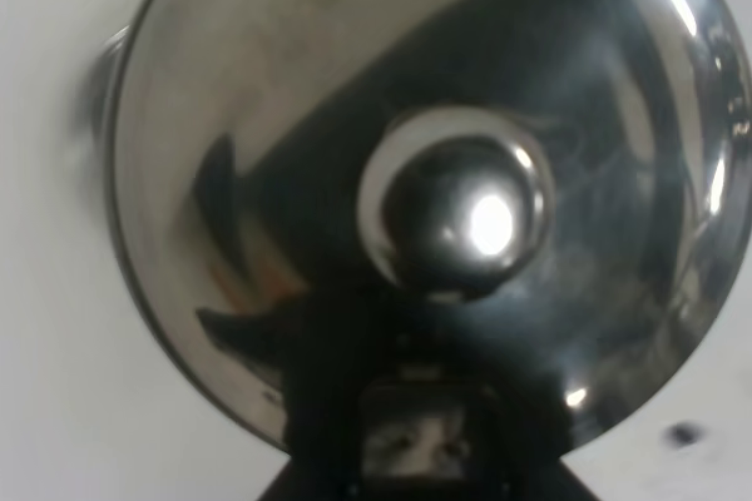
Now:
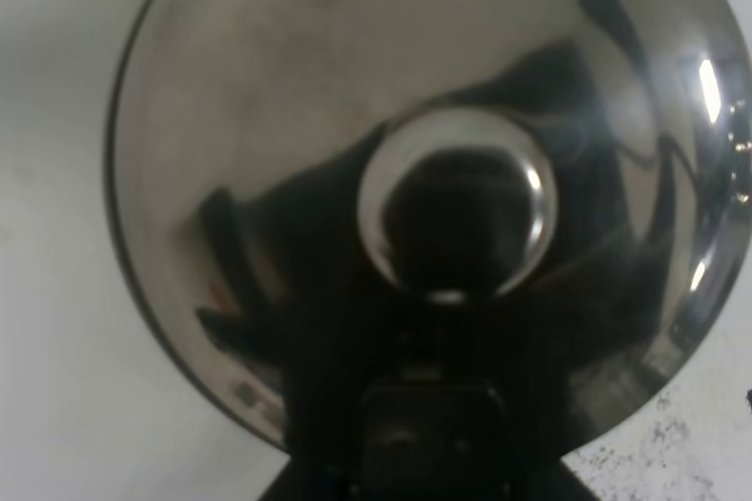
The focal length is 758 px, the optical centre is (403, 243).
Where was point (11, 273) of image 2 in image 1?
out of view
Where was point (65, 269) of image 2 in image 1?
[18, 248]
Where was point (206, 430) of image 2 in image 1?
[125, 352]
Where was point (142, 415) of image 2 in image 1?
[78, 347]
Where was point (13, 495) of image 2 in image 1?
out of view
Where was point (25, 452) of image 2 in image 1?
out of view
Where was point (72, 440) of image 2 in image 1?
[30, 373]
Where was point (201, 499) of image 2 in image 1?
[126, 406]
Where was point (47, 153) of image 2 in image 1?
[1, 170]
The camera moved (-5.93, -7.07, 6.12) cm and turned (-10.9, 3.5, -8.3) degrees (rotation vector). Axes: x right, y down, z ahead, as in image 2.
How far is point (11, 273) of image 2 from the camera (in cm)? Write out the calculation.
Same point in image 1: out of view, so can't triangulate
Depth ≈ 17.8 cm
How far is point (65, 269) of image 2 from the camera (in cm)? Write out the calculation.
Same point in image 1: (18, 248)
Lens distortion: small
Corrected for the turn = (18, 248) rotated by (10.9, -3.5, 8.3) degrees = (-38, 37)
Shift in y = 37 − 269 = -232 px
Pixels from centre = 37 − 243 = -206 px
Depth = (focal length × move down − pixels from centre × move ahead) / shift = (758 × (-7.07) − (-206) × 6.12) / (-232) = (-5359.06 − (-1260.72)) / (-232) = -4098.34 / (-232) = 17.7 cm
